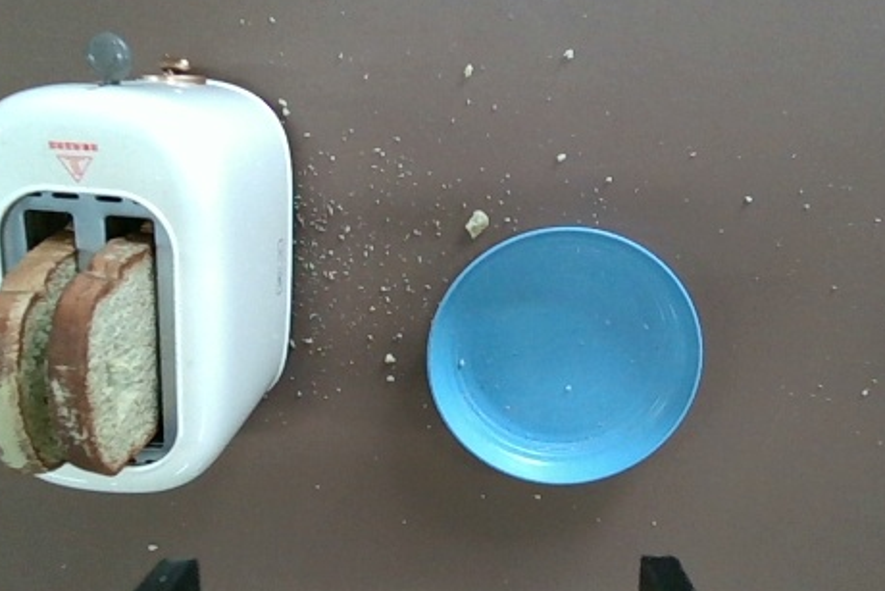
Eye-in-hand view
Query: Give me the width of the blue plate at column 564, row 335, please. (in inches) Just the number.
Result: 7.7
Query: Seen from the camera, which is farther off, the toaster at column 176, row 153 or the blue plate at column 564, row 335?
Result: blue plate
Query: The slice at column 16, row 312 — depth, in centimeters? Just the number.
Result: 33.2
